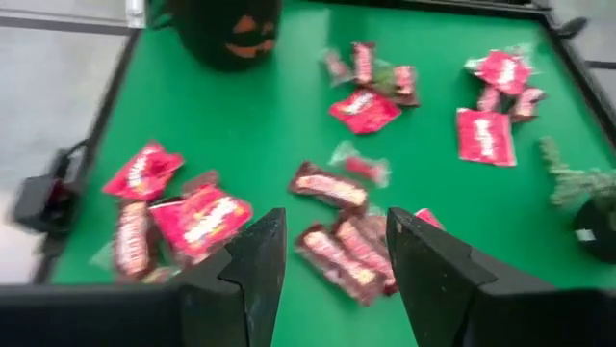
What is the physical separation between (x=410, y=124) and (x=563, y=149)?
9.05 inches

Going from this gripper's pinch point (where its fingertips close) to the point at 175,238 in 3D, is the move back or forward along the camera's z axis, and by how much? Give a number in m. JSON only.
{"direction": "forward", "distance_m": 0.185}

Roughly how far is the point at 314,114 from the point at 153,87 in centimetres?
22.5

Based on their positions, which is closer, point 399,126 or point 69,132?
point 399,126

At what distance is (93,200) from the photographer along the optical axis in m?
0.344

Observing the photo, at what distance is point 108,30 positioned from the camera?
63.82 inches

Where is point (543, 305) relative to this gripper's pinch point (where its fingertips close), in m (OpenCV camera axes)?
(0.024, 0.001, -0.064)

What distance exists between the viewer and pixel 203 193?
319 mm

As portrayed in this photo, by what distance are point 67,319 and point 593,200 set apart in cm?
47.5

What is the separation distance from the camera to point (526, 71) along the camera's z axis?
1.609ft

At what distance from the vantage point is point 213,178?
1.185 ft

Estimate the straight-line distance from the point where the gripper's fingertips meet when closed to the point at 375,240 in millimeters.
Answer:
242

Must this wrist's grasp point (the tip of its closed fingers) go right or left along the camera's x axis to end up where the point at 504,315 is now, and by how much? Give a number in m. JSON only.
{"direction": "right", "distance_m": 0.023}

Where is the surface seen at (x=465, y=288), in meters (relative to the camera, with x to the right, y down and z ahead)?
(0.032, 0.024, 0.063)

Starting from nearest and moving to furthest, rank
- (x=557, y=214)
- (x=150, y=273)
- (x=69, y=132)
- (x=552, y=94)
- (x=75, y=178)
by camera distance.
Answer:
(x=150, y=273) → (x=75, y=178) → (x=557, y=214) → (x=552, y=94) → (x=69, y=132)

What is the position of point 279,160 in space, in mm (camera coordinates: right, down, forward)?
(-34, -14, 394)

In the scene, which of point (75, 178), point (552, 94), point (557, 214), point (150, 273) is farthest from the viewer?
point (552, 94)

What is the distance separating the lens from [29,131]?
50.97 inches

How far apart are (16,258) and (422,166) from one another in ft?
1.509

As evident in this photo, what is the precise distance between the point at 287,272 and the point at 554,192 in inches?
14.35

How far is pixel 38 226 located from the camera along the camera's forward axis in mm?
293

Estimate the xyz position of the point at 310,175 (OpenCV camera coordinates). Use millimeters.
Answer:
(4, 5, 374)

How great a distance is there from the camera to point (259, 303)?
0.069 meters

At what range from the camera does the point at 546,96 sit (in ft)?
1.654

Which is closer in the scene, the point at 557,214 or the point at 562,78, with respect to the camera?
the point at 557,214

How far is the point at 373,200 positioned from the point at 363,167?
4.3 centimetres
